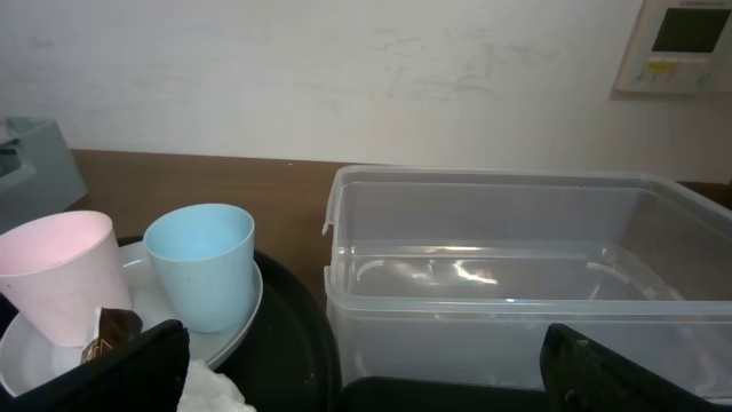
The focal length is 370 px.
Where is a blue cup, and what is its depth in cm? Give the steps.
Location: (199, 239)
Edge pixels: (188, 207), (237, 324)
Size in pixels = √((237 − 188)² + (324 − 207)²) = 127 px
True size ≈ 10.0 cm
Depth = focal length × true size / size in pixels = 370 × 10.0 / 127 = 29.1 cm
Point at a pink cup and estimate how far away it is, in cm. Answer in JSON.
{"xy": [62, 279], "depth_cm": 23.9}
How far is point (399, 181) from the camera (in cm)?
35.4
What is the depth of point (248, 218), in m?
0.293
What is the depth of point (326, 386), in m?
0.253
